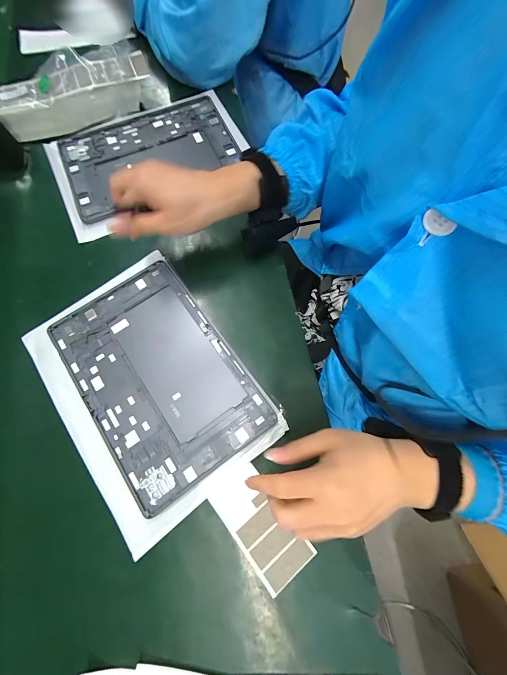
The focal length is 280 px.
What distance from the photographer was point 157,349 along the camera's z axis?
0.345m

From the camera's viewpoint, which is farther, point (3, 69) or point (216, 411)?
point (3, 69)

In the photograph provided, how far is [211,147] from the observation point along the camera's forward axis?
0.446 meters

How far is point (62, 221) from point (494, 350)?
514 mm

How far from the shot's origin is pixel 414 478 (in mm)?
236

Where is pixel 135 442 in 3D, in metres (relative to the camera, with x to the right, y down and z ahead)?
(-0.130, 0.116, 0.311)

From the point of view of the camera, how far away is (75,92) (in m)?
0.429

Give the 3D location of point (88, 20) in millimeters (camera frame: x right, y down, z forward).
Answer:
(-333, -640, 571)

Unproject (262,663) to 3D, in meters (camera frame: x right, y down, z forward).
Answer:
(0.008, 0.293, 0.255)

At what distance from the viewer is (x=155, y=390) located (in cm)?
32.9

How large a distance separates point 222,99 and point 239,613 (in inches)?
27.84

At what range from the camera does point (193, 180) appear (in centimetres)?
30.6

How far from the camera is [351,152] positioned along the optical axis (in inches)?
9.95

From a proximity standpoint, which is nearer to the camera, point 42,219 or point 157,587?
point 157,587

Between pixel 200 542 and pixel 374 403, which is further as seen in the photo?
pixel 374 403

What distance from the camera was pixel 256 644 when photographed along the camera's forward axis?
0.259 meters

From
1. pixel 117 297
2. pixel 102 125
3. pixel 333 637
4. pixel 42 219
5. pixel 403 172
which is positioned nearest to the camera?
pixel 403 172

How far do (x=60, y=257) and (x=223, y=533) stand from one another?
0.410 meters

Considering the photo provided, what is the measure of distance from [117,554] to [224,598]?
112 millimetres

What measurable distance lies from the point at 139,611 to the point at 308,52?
35.38 inches

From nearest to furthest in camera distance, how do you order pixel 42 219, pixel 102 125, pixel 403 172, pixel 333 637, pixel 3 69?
1. pixel 403 172
2. pixel 333 637
3. pixel 42 219
4. pixel 102 125
5. pixel 3 69

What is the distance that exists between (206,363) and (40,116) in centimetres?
46.9

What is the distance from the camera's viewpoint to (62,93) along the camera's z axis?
1.408ft
